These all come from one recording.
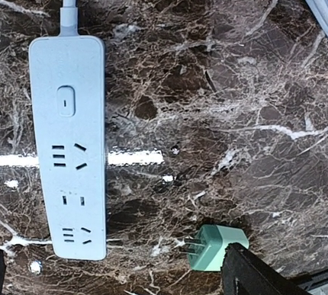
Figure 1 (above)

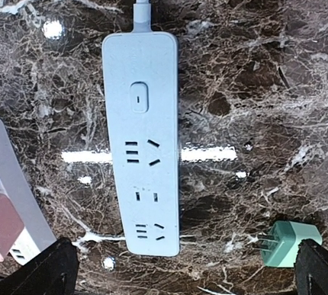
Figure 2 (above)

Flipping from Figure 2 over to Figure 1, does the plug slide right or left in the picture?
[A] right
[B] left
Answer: [B] left
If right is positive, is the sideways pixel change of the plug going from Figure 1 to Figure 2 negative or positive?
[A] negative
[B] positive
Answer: [B] positive
